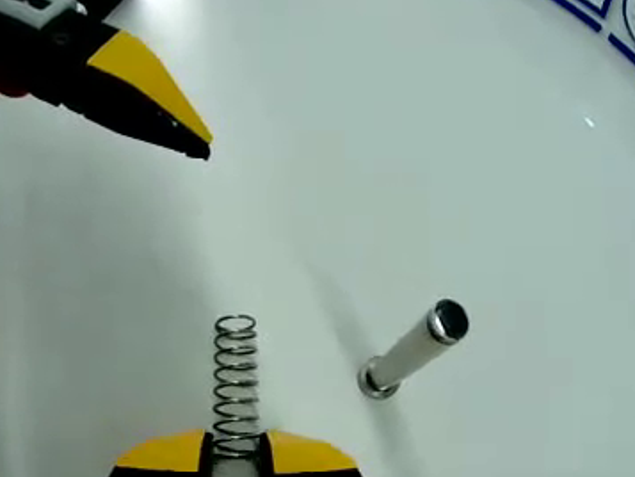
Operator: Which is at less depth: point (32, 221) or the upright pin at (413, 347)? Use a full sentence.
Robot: From the camera's viewpoint, the closer of point (32, 221) and the upright pin at (413, 347) is the upright pin at (413, 347).
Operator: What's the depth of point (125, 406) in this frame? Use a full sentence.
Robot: Measured from the camera, point (125, 406) is 113mm away.
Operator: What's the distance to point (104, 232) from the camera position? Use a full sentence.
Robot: In camera coordinates, point (104, 232) has a depth of 154mm.
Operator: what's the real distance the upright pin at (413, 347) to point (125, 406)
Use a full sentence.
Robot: The vector from the upright pin at (413, 347) to point (125, 406) has a length of 101mm.
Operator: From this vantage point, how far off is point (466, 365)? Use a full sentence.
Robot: Measured from the camera, point (466, 365) is 147mm away.
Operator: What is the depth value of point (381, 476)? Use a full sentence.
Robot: Point (381, 476) lies at roughly 116mm from the camera.
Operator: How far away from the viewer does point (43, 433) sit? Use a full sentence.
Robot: Along the camera's viewing axis, point (43, 433) is 98mm out.
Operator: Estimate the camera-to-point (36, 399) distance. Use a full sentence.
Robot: The range from the camera to point (36, 399) is 104mm.
